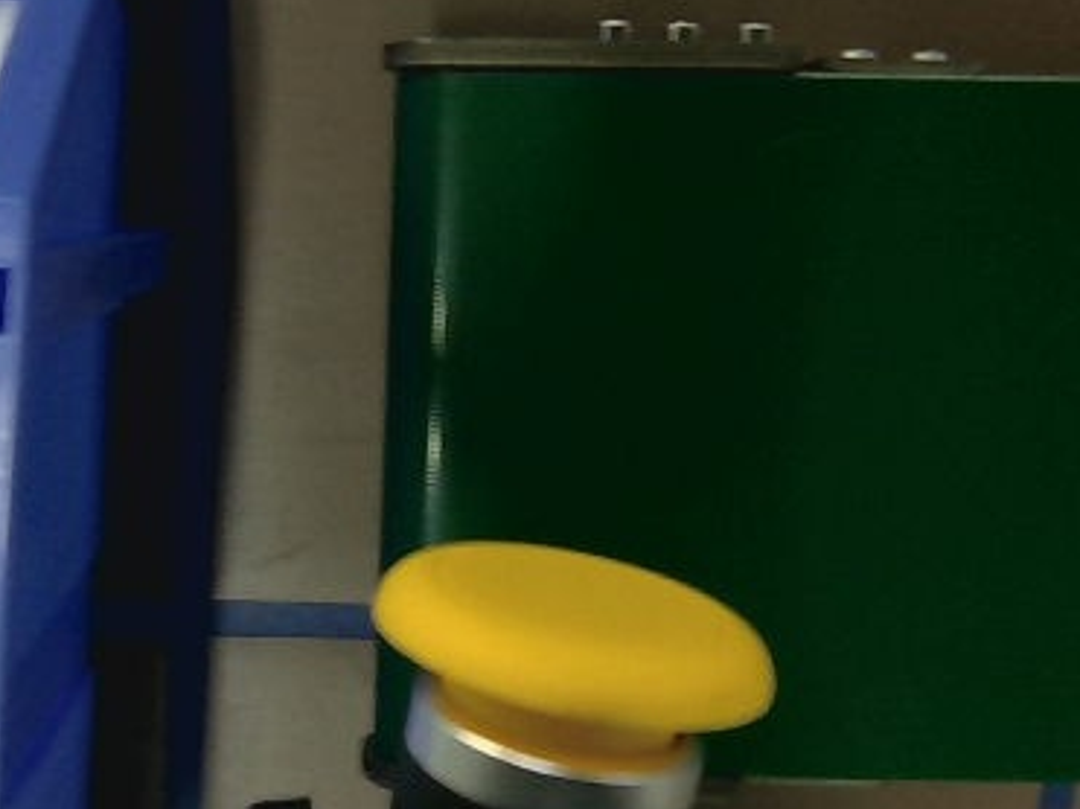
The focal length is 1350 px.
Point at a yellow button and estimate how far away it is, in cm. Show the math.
Location: (606, 644)
Edge pixels: (380, 585), (761, 712)
Size in the image = √((761 − 380)² + (712 − 585)²) = 402 px
Actual size ≈ 4.7 cm
Distance from the camera = focal length × actual size ÷ size in the image = 1350 × 4.7 ÷ 402 = 15.8 cm
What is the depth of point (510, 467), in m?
0.27
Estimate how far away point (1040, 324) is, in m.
0.27
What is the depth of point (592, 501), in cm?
26.8
